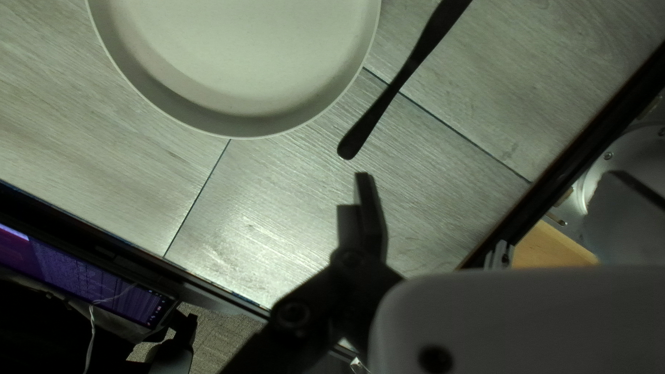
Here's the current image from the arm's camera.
<question>Tell me the distance from the viewpoint to the spot at (547, 159). Answer in centimetres.</question>
<answer>Around 40.9 centimeters</answer>
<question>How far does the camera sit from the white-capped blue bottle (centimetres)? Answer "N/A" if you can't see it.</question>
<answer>N/A</answer>
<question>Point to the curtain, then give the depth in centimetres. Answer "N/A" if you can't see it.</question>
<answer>N/A</answer>
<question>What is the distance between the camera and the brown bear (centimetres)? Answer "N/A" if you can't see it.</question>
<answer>N/A</answer>
